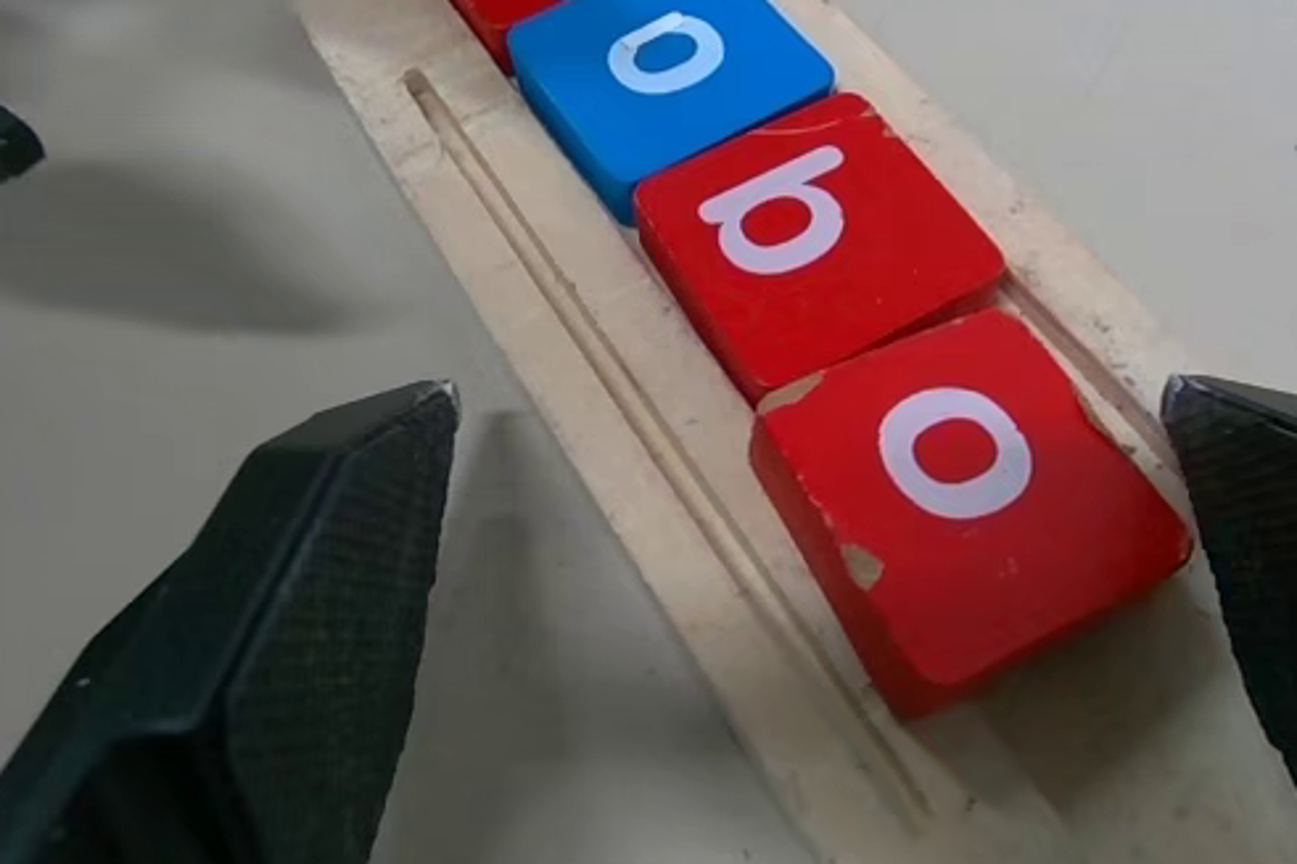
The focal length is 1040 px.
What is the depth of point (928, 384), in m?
0.098
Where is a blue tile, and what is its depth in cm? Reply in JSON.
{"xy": [674, 56], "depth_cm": 12.8}
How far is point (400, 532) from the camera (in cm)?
8.3
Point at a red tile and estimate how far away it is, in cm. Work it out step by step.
Pixel: (809, 241)
Edges: (680, 300), (938, 185)
Apparent span = √((938 - 680)² + (300 - 185)²) = 282 px
Real span ≈ 3.1 cm
Depth = focal length · real span / apparent span = 1040 · 3.1 / 282 = 11.4 cm
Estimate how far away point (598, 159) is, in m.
0.120
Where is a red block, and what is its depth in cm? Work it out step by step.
Pixel: (962, 511)
Edges: (881, 350), (1050, 640)
Apparent span = √((1050 - 881)² + (640 - 350)²) = 336 px
Real span ≈ 3.0 cm
Depth = focal length · real span / apparent span = 1040 · 3.0 / 336 = 9.3 cm
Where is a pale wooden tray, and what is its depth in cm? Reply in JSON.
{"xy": [1108, 796], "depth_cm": 8.9}
